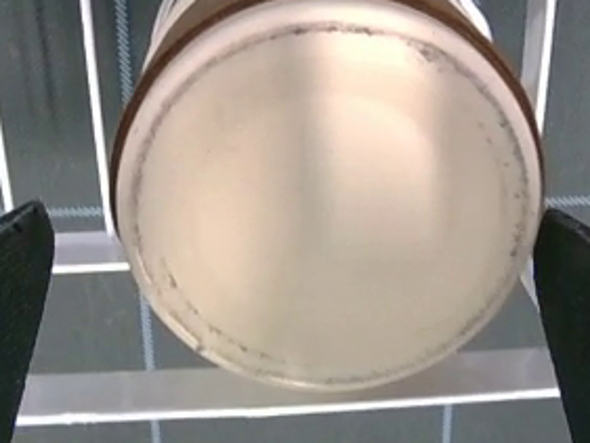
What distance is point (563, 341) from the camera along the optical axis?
0.137 m

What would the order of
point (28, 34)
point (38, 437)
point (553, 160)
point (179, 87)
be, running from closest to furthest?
point (179, 87) → point (28, 34) → point (553, 160) → point (38, 437)

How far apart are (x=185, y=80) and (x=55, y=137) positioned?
150mm

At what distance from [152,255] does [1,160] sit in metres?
0.145

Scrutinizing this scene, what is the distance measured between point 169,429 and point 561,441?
14.4cm

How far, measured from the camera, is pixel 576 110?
254 mm

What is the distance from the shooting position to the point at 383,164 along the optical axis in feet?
0.394

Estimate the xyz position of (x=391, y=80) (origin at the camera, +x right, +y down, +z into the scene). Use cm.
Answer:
(1.4, -2.0, 11.4)

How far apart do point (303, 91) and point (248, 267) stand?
0.029 m

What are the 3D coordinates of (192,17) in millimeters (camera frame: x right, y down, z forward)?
(-16, -31, 122)

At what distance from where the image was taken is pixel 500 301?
132 mm

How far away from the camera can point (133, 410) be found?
16.4 cm

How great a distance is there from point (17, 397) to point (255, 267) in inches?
1.85

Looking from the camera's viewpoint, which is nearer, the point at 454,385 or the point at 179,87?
the point at 179,87

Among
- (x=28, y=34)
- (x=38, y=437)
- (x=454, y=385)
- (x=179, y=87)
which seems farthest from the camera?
(x=38, y=437)

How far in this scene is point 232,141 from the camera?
119 mm

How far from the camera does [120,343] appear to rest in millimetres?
287

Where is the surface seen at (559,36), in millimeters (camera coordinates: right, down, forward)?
(80, -56, 244)

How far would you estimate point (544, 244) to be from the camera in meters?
0.147

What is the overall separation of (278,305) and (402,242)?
0.071 feet

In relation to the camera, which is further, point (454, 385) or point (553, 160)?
point (553, 160)

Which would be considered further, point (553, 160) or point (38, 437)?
point (38, 437)

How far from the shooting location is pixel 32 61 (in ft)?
0.794
